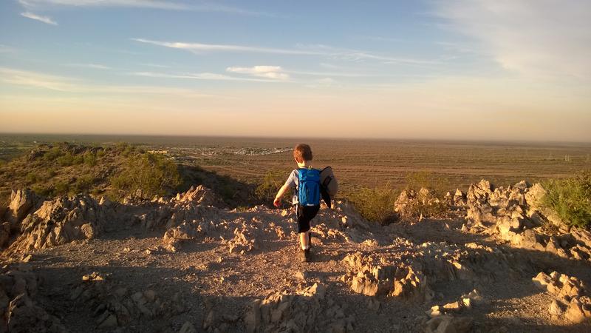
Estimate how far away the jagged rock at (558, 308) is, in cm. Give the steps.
Endpoints: (549, 304), (564, 311)
True size ≈ 25.3 cm
Size in the image = √((564 - 549)² + (311 - 304)²) = 17 px
Focal length ≈ 370 px
Depth = focal length · true size / size in the image = 370 · 25.3 / 17 = 550.6 cm
